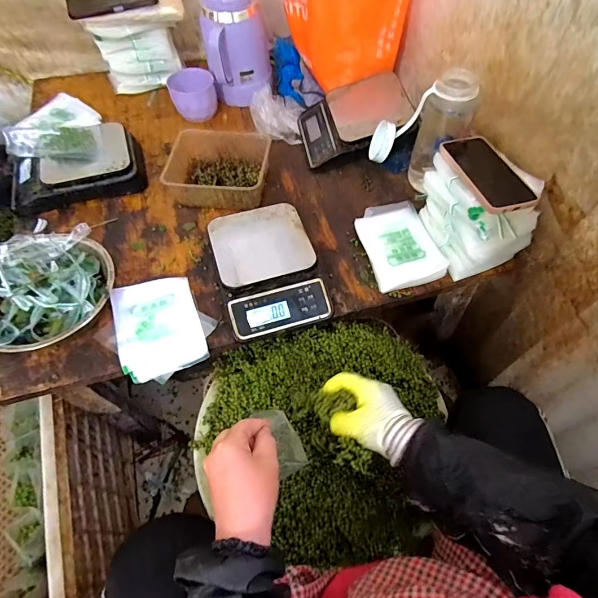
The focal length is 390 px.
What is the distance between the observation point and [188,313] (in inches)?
22.80

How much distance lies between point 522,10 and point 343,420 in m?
0.589

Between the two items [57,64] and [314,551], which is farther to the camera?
[57,64]

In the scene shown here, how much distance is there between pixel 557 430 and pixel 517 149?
47.0 cm

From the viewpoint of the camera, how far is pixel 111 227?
70.0 centimetres

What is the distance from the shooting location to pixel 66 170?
2.339 feet

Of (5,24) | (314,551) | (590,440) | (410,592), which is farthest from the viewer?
(5,24)

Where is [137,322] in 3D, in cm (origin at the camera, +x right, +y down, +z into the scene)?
(-22.7, 3.5, 57.5)

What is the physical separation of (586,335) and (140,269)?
0.690m

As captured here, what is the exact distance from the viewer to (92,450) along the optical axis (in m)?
0.776

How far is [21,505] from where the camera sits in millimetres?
636

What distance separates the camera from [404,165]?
2.439 ft

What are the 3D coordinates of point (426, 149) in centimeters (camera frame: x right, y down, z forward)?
(22.2, -25.6, 66.3)

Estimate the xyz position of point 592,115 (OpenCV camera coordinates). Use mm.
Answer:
(356, -221, 449)

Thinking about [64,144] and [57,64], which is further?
[57,64]

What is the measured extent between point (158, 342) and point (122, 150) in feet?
1.267

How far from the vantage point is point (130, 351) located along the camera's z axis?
55.0 cm

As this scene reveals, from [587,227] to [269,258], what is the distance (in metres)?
0.442

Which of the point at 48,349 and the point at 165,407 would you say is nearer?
the point at 48,349

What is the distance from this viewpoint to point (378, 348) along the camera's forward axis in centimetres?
57.7

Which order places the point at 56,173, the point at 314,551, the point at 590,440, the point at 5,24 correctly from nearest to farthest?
1. the point at 314,551
2. the point at 590,440
3. the point at 56,173
4. the point at 5,24

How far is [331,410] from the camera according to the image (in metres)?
0.468

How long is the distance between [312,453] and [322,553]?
0.125m
